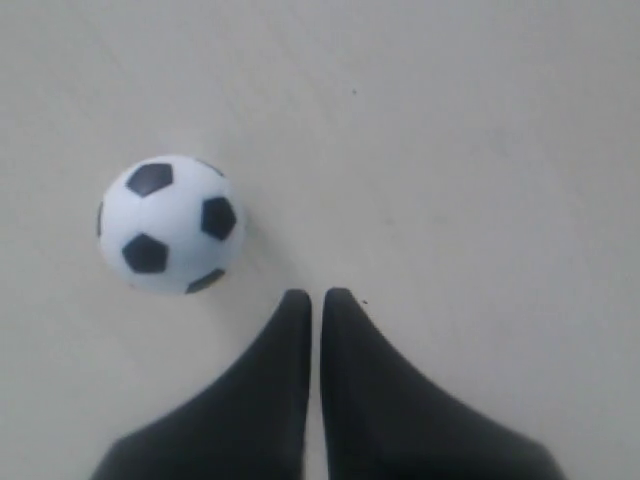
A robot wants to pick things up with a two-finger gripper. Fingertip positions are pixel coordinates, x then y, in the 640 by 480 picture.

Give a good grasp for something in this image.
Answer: [[105, 129], [275, 269]]

